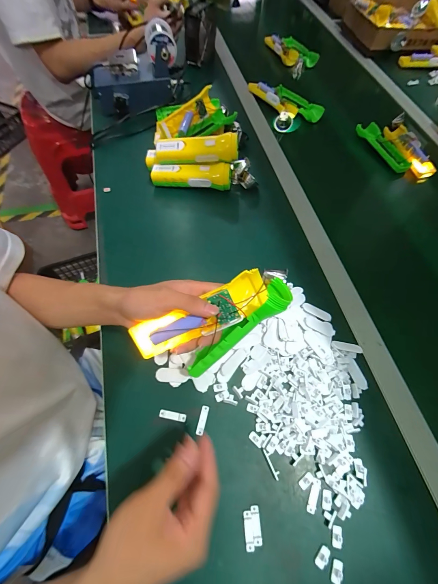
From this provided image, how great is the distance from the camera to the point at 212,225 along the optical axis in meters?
0.527

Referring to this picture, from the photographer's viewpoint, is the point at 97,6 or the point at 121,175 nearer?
the point at 121,175

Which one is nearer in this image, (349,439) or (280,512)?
(280,512)

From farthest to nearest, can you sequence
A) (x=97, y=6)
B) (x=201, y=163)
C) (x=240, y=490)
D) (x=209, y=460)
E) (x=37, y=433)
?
1. (x=97, y=6)
2. (x=201, y=163)
3. (x=240, y=490)
4. (x=37, y=433)
5. (x=209, y=460)

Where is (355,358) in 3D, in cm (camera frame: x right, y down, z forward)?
(21.0, 10.3, 39.2)

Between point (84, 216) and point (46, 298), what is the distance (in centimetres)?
117.6

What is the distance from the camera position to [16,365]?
0.928 ft

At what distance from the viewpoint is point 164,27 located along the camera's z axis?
605 millimetres

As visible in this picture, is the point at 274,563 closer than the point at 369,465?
Yes

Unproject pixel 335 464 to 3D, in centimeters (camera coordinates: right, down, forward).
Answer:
(15.1, 22.5, 33.0)

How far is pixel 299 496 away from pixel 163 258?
1.447ft

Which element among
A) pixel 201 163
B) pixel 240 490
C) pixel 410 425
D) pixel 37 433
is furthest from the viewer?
pixel 201 163

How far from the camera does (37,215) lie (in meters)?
1.440

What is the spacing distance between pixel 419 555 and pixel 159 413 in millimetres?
353

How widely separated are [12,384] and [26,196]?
1764 millimetres

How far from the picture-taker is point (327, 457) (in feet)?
1.090

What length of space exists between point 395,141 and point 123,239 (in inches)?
27.55

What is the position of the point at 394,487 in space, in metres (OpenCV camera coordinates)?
(0.224, 0.250, 0.324)

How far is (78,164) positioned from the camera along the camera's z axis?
1459 mm

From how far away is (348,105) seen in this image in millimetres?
991

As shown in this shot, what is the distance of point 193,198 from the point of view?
1.787 ft

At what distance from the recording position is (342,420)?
35.2 centimetres

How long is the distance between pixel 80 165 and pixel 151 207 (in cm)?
124.5
